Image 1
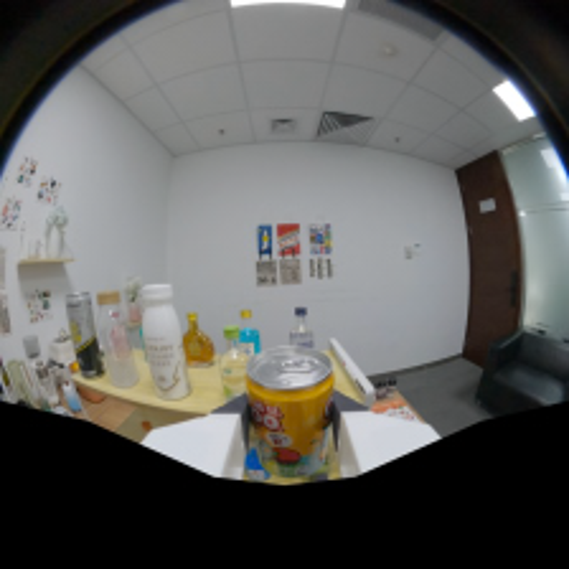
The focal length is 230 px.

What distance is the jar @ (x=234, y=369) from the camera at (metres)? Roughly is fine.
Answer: 0.2 meters
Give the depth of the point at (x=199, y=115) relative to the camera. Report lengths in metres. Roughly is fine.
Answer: 1.3 meters
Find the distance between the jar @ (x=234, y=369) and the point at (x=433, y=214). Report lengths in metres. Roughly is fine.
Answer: 2.7 meters
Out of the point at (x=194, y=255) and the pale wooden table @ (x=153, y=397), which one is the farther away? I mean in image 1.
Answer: The point at (x=194, y=255)
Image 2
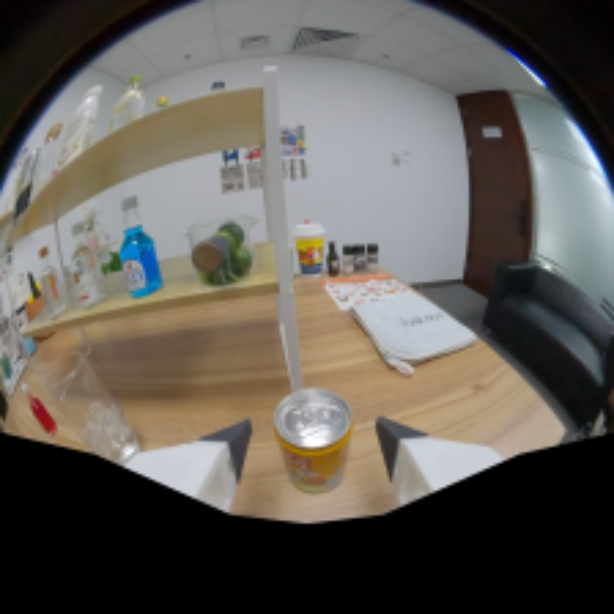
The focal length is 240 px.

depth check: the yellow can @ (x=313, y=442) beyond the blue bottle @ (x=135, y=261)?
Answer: No
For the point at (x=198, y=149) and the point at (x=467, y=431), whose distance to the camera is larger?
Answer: The point at (x=198, y=149)
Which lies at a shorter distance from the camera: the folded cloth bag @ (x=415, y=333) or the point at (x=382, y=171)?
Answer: The folded cloth bag @ (x=415, y=333)
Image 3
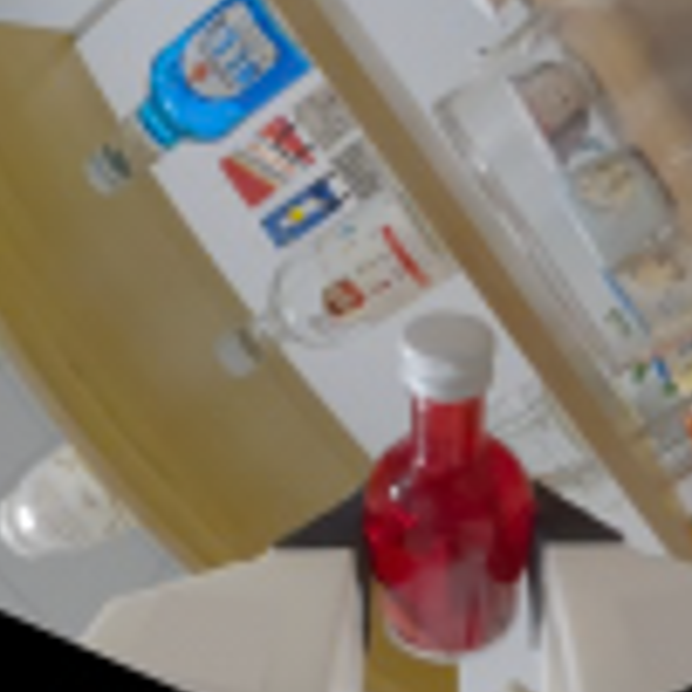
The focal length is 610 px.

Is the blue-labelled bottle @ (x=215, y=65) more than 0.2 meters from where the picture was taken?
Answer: No
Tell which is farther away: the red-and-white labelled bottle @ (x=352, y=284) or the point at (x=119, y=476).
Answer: The point at (x=119, y=476)
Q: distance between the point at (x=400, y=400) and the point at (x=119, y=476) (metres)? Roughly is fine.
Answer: 2.1 meters
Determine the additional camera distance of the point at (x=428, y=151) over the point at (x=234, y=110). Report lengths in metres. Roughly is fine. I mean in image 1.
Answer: 0.4 meters
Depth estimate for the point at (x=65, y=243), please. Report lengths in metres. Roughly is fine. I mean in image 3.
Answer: 0.3 meters
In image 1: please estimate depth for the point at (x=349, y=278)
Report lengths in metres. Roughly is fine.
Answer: 2.1 meters
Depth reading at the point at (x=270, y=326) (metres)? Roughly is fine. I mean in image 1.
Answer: 2.1 meters
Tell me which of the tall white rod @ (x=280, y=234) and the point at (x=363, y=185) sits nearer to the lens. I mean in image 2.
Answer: The tall white rod @ (x=280, y=234)
